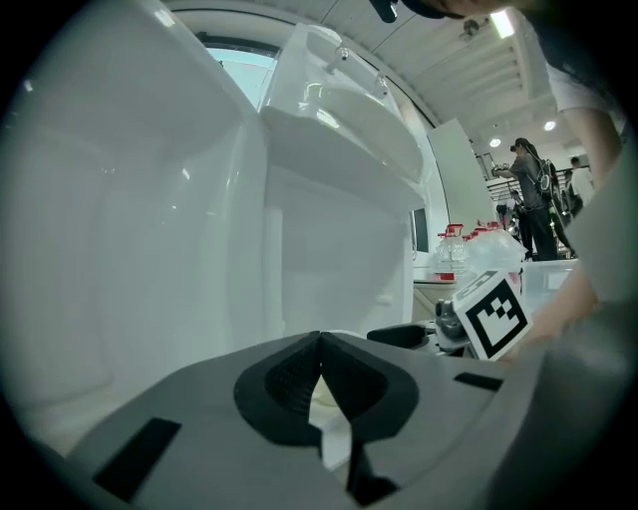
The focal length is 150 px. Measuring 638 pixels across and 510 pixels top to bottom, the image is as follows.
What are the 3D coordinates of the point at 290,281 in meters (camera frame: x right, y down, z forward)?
(-0.055, 0.053, 0.298)

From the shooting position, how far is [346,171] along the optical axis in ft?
0.485

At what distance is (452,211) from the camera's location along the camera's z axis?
1.184 metres

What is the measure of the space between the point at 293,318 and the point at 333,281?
12.4 cm

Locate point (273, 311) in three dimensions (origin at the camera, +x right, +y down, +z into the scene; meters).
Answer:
(-0.036, 0.046, 0.116)

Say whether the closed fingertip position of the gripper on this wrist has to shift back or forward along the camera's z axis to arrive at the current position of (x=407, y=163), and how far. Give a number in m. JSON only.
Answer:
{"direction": "forward", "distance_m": 0.060}

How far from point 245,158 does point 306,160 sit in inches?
2.58

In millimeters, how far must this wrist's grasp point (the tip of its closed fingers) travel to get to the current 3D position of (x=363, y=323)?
254

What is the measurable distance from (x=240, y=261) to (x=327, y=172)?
12.2cm

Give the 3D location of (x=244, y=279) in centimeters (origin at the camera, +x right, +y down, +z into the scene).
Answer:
(-4.5, 1.5, 8.6)

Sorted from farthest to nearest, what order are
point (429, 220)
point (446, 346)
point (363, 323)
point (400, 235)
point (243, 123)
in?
point (429, 220) → point (363, 323) → point (400, 235) → point (446, 346) → point (243, 123)

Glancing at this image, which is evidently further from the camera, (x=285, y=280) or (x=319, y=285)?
(x=319, y=285)

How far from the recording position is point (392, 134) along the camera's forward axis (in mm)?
132

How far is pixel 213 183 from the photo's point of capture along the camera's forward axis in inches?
2.77

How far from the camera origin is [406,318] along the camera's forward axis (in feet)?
0.844

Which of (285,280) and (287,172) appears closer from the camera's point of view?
(287,172)

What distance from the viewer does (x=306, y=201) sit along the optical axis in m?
0.293

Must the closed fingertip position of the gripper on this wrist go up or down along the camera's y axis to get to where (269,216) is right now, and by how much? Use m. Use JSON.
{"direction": "up", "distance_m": 0.084}

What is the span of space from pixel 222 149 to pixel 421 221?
185.7 centimetres

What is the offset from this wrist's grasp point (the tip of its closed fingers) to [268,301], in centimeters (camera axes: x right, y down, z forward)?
(-4.7, -1.6, 0.4)

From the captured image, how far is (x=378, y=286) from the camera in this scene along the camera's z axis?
29.7cm

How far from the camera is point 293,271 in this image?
11.88 inches

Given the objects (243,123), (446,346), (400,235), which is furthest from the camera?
(400,235)

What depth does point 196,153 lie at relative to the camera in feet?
0.211

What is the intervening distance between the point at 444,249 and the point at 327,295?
2.853 feet

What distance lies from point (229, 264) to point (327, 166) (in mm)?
126

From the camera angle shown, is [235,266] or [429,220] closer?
[235,266]
